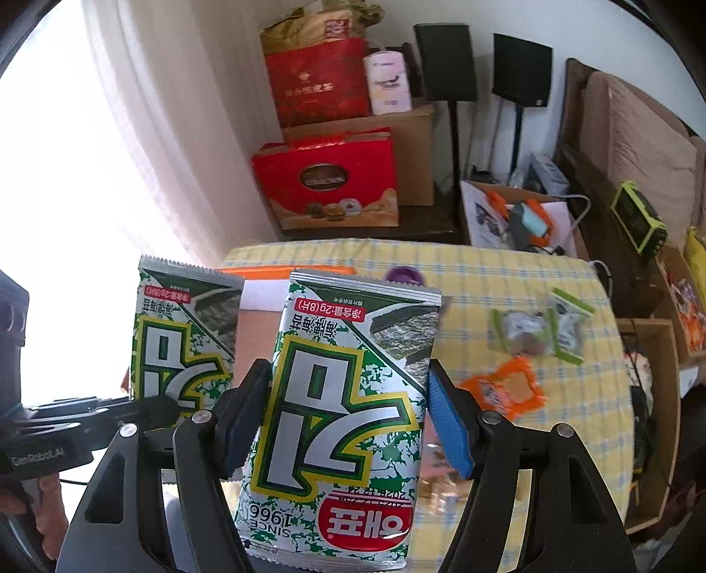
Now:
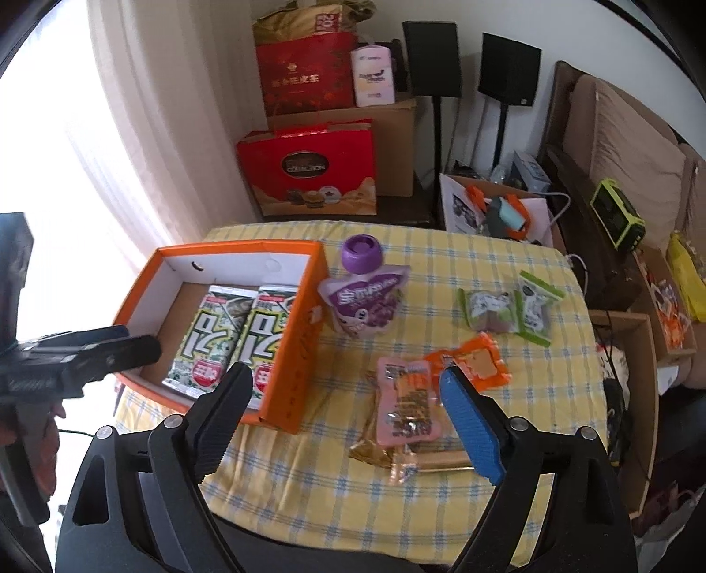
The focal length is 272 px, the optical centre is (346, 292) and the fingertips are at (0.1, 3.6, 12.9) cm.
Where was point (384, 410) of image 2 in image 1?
[425, 442]
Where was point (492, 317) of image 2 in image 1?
[528, 339]
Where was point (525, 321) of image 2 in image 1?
[559, 341]
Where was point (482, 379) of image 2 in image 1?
[519, 403]
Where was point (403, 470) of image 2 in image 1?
[443, 499]
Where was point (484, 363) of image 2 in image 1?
[520, 386]
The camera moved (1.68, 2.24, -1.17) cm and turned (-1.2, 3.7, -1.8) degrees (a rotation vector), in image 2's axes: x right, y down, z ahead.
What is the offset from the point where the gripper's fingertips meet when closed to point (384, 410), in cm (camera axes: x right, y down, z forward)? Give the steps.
Same point in image 1: (425, 442)
Lens distortion: too large to triangulate
Depth: about 21.0 cm
Right of the camera: about 3.1 cm
Down from the camera: about 9.8 cm
Offset = (right, down, depth) - fingertips = (3.1, 9.8, 21.0) - (0.1, 3.6, 12.9) = (3.0, 6.2, 8.1) cm
Would the fingertips close on that exact spot? no
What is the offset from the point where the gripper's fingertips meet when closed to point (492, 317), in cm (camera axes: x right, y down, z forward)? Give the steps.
Same point in image 1: (528, 339)
Lens distortion: too large to triangulate
Depth: about 25.2 cm
Right of the camera: about 15.2 cm
Down from the camera: about 2.6 cm
Offset = (right, down, depth) - fingertips = (15.2, 2.6, 25.2) - (0.1, 3.6, 12.9) = (15.1, -1.0, 12.3) cm
Would the fingertips close on that exact spot? no
